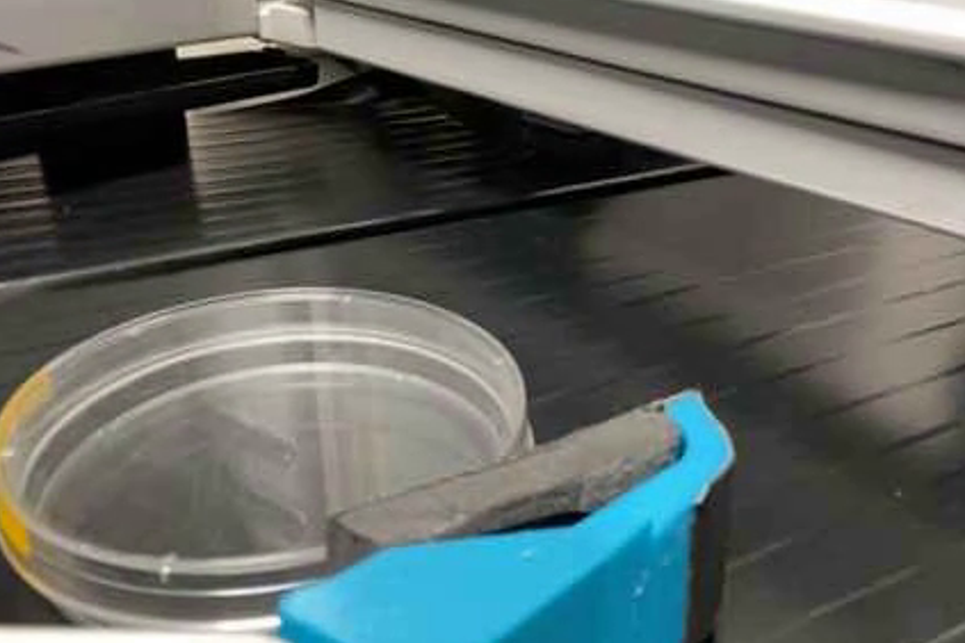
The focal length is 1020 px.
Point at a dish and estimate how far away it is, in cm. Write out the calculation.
Pixel: (254, 448)
Edges: (18, 575), (441, 309)
Size in the image = sqrt((441 - 18)^2 + (575 - 309)^2) = 500 px
Real size: about 9.7 cm
Depth = focal length * real size / size in the image = 1020 * 9.7 / 500 = 19.8 cm
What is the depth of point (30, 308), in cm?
27.1
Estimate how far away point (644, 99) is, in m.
0.28
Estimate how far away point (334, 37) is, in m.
0.39
